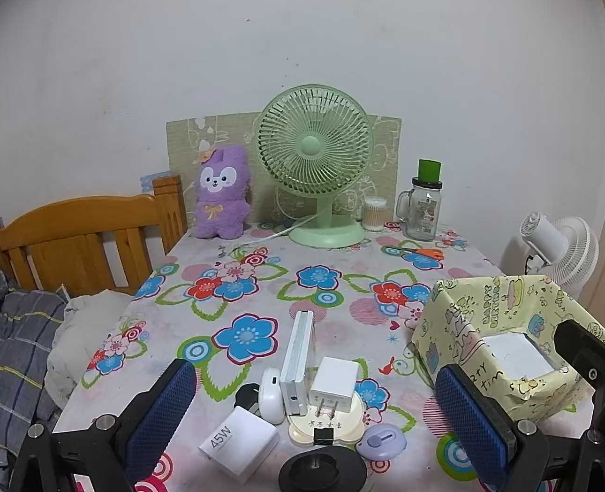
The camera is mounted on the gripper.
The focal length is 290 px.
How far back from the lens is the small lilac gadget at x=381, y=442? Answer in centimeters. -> 19.7 centimeters
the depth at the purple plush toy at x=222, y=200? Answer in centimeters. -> 62.1 centimeters
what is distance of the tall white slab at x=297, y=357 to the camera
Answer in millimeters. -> 244 millimeters
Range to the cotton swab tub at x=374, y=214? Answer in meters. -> 0.677 meters
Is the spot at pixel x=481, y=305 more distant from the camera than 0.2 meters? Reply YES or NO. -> YES
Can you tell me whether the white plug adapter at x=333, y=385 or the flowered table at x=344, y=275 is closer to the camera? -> The white plug adapter
